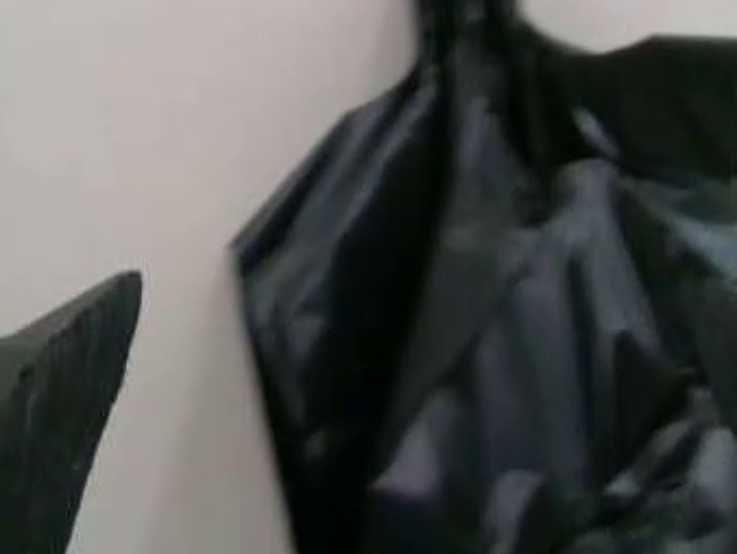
Query: camera to the point at <291, 138> distance pls
Report lengths in cm. Reply in plain English.
Result: Maybe 37.2 cm.
Query: Tell me how far into the scene the point at <5, 99> sits, measured from the camera. Report lengths in cm. Reply in plain English.
Result: That's 31.6 cm.
Query: Please report the distance between the lens and the point at <328, 448>. Report lengths in cm. Reply in plain English.
Result: Its depth is about 30.4 cm.
Query: Need depth of the point at <199, 197> from the camera. Report lengths in cm. Reply in plain English.
Result: Roughly 35.5 cm.
Query: Depth estimate for the point at <121, 507>, please. Report lengths in cm. Reply in plain English.
Result: Around 35.1 cm.
